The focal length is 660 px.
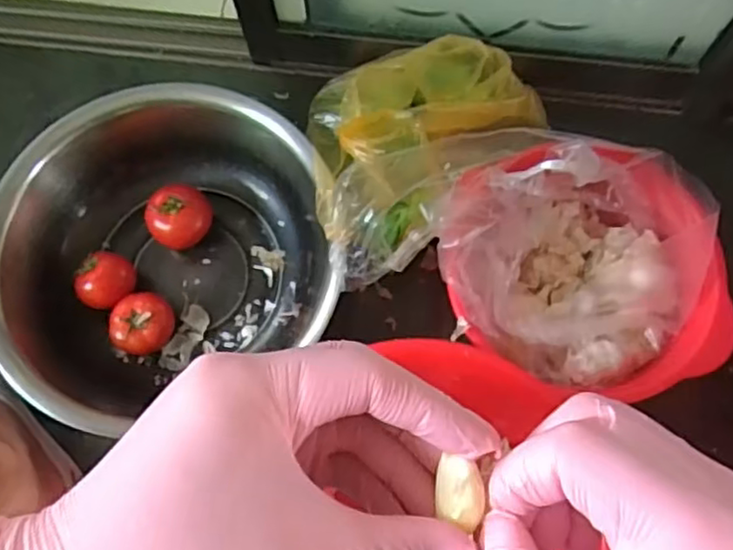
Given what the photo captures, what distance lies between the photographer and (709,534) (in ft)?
0.551

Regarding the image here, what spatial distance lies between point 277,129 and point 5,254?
0.314 metres

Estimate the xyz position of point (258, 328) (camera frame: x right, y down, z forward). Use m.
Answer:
(-0.125, 0.062, 0.759)

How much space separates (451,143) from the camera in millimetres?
643

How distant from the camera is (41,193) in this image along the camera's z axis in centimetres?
71.1

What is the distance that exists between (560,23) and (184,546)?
722 mm

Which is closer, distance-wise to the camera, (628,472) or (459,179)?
(628,472)

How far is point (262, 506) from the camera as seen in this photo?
0.181 meters

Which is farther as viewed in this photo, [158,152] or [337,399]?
[158,152]

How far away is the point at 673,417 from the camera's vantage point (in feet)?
2.422

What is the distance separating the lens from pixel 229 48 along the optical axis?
899mm

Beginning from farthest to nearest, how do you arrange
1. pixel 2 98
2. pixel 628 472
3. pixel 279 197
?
pixel 2 98
pixel 279 197
pixel 628 472

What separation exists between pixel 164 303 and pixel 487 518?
59.1cm

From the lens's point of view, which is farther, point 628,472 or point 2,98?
point 2,98

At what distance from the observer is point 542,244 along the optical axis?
724mm

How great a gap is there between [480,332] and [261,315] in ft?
0.857

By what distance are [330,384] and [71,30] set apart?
35.58 inches

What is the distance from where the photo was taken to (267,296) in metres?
0.761

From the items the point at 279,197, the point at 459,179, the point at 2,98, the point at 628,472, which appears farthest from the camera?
the point at 2,98

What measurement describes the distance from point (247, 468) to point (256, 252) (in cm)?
61.2

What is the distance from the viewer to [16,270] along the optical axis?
0.700 meters

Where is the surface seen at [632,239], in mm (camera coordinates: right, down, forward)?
(288, -38, 713)

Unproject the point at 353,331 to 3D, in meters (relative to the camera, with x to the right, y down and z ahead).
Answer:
(-0.015, 0.066, 0.779)
